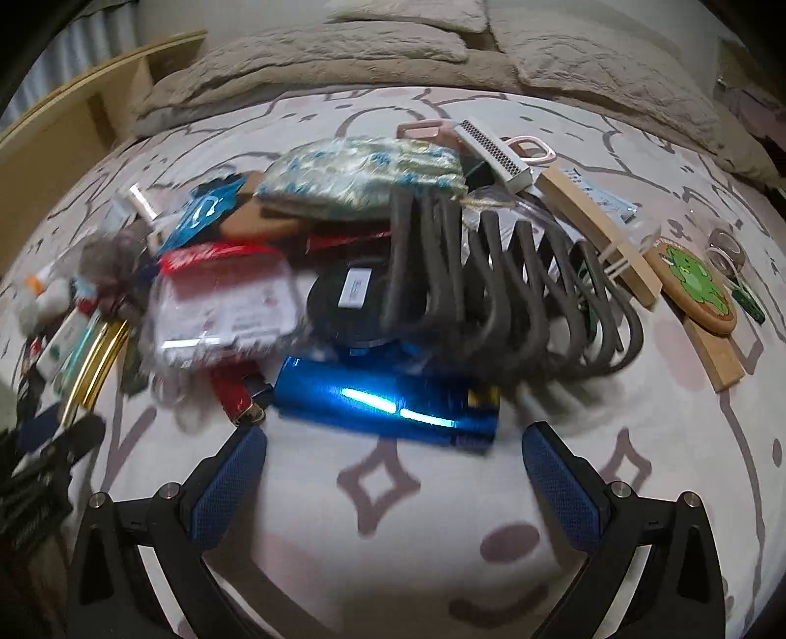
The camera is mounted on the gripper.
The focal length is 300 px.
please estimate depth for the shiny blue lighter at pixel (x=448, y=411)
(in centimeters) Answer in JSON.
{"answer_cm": 9.6}
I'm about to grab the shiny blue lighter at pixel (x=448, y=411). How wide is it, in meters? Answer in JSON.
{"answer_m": 0.022}
